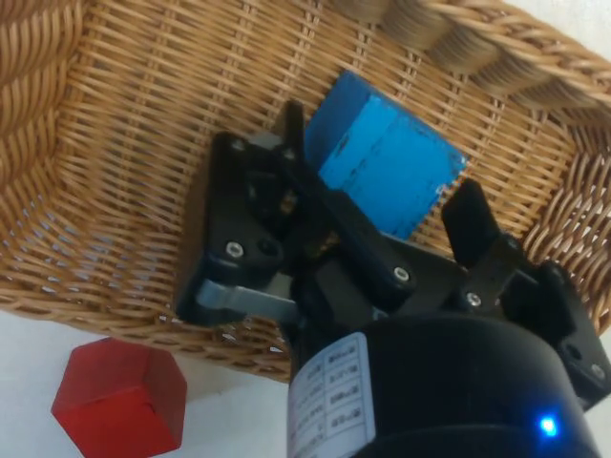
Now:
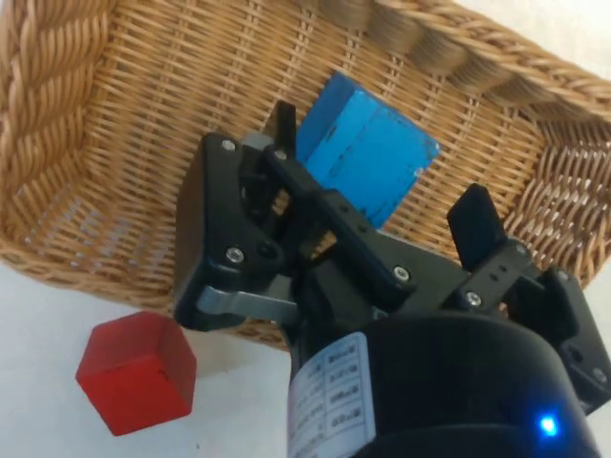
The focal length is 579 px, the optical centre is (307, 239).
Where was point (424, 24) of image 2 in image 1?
[451, 18]
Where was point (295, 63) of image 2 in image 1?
[298, 60]
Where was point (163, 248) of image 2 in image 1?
[149, 268]
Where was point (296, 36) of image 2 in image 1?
[300, 29]
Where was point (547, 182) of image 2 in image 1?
[577, 193]
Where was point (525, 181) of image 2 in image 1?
[552, 191]
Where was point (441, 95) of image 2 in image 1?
[463, 97]
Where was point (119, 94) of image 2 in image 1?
[97, 96]
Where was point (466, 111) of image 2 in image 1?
[490, 114]
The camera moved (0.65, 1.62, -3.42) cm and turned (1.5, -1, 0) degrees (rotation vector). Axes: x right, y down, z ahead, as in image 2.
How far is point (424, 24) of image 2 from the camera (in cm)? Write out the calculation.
In image 1: (451, 18)
Lens distortion: small
With the camera's turn undone = (451, 18) rotated by (-1.5, 1, 0) degrees = (460, 34)
Parallax in x = 460 − 424 = 36 px
Pixels from centre = 460 − 307 = 153 px
Depth = (focal length × move right − pixels from centre × move ahead) ÷ parallax = (579 × 0.65 − 153 × (-3.42)) ÷ 36 = (376.35 − (-523.26)) ÷ 36 = 899.61 ÷ 36 = 25.0 cm
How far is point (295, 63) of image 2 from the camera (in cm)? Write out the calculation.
In image 1: (298, 60)
Lens distortion: small
With the camera's turn undone = (298, 60) rotated by (-1.5, 1, 0) degrees = (308, 76)
Parallax in x = 308 − 295 = 13 px
Pixels from centre = 308 − 307 = 1 px
Depth = (focal length × move right − pixels from centre × move ahead) ÷ parallax = (579 × 0.65 − 1 × (-3.42)) ÷ 13 = (376.35 − (-3.42)) ÷ 13 = 379.77 ÷ 13 = 29.2 cm
